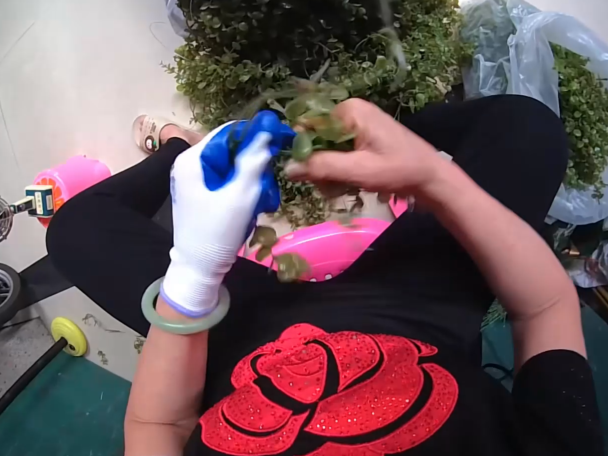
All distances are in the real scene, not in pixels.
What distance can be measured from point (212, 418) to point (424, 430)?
0.154 meters

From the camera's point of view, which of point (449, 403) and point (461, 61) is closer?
point (449, 403)

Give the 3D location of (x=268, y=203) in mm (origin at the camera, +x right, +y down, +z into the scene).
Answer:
(-26, -17, 220)

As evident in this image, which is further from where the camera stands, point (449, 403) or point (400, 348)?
point (400, 348)

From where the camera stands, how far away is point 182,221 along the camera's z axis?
0.651 feet

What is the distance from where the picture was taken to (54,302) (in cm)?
93.5

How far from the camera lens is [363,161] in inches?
8.22

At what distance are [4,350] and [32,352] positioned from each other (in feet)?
0.476

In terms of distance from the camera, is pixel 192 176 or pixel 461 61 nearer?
pixel 192 176

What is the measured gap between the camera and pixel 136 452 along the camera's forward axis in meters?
0.190

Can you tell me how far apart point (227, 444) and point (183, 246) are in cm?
14.4

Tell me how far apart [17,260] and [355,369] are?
4.694ft

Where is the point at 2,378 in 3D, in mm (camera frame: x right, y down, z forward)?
(-1158, 581, 632)

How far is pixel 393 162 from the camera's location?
8.19 inches

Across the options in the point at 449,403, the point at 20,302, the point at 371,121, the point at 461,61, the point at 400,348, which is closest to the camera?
the point at 449,403

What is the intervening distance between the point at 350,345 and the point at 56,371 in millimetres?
1241

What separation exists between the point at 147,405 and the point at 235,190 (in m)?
0.225

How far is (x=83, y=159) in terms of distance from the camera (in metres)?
0.708

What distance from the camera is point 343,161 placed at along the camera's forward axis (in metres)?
0.210

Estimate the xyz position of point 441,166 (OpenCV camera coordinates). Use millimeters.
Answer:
(107, -48, 217)

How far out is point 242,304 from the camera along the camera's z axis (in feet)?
1.276

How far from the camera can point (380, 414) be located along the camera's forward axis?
17.4cm

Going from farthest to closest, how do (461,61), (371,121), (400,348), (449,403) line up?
(461,61), (400,348), (371,121), (449,403)
